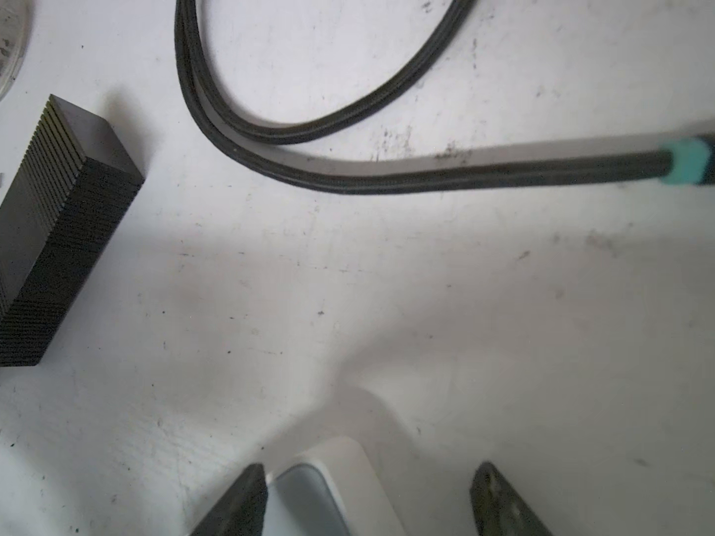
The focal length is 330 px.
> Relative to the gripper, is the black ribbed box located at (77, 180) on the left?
Yep.
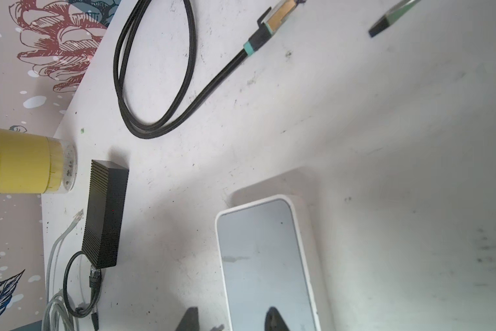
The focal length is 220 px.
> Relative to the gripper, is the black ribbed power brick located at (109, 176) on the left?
Yep.
